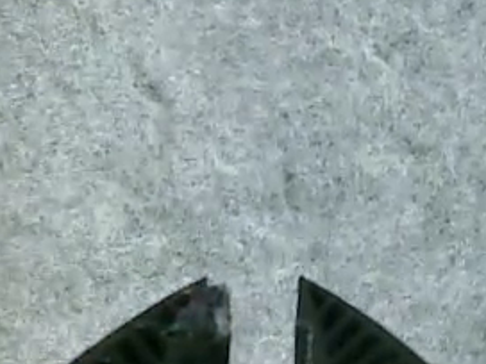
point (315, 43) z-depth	21.1 cm
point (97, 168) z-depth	22.8 cm
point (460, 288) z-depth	22.4 cm
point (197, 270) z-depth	23.3 cm
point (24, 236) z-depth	23.7 cm
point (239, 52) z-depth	21.4 cm
